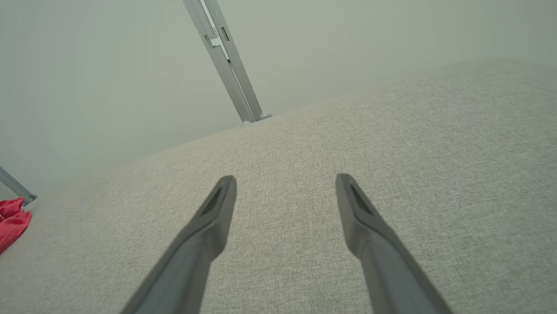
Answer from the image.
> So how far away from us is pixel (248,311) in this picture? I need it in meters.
0.186 meters
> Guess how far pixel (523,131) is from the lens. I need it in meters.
0.236 meters
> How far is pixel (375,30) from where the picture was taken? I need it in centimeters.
65.7 centimeters
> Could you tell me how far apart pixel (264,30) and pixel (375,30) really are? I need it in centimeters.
29.2 centimeters
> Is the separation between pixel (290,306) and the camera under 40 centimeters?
yes
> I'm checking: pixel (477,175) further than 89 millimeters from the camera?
yes
